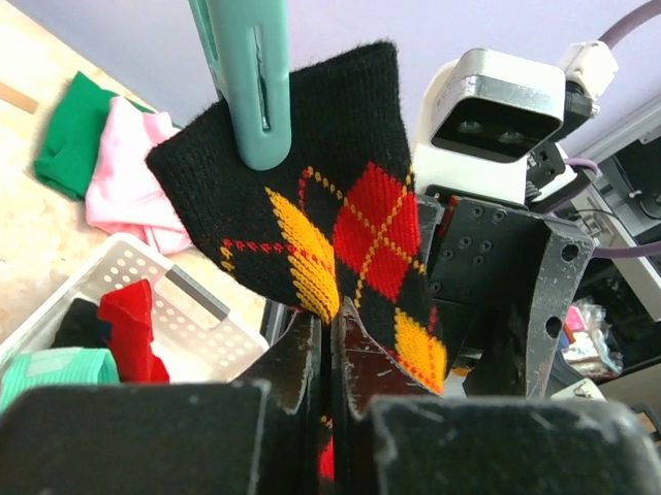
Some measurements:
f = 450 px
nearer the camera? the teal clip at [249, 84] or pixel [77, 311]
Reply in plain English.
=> It's the teal clip at [249, 84].
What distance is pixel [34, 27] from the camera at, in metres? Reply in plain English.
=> About 0.631 metres from the camera.
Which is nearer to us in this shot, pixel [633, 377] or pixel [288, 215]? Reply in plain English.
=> Pixel [288, 215] is closer to the camera.
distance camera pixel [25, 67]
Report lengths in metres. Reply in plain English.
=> Depth: 0.580 metres.
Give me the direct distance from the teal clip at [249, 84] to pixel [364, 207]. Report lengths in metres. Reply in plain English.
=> Looks like 0.051 metres.
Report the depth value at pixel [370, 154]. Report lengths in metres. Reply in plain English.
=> The camera is 0.121 metres from pixel [370, 154].
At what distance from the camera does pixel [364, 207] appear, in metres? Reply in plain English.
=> Roughly 0.131 metres.
